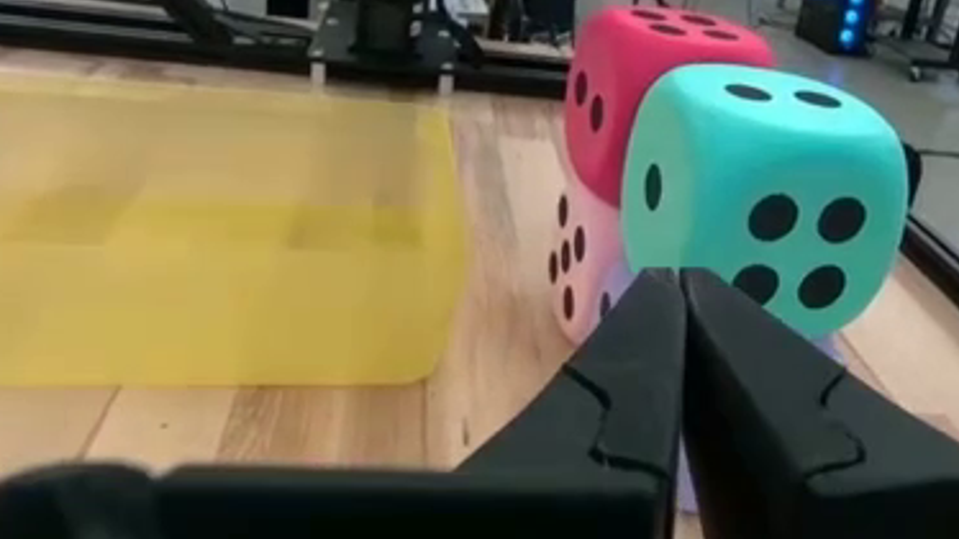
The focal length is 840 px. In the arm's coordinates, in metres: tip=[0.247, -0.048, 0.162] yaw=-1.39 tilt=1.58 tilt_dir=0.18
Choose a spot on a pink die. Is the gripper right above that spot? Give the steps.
Pink die: pixel (639, 42)
Spot straight below the gripper: below the picture
Gap right in the picture ≈ 0.010 m
Gap up in the picture ≈ 0.247 m
Picture right, in the arm's axes = (cos(yaw), sin(yaw)) = (cos(-1.39), sin(-1.39)) = (0.180, -0.984)
Picture up, in the arm's axes = (-sin(yaw), cos(yaw)) = (0.984, 0.180)
Move = gap right * picture right + gap up * picture up = 0.010 * (0.180, -0.984) + 0.247 * (0.984, 0.180) = (0.245, 0.035) m
Target = tip + move = (0.247, -0.048) + (0.245, 0.035) = (0.492, -0.013) m
Length of the move = sqrt(0.245^2 + 0.035^2) = 0.247 m
Lined up (within 0.02 m)? 0.247 >= 0.02, so no
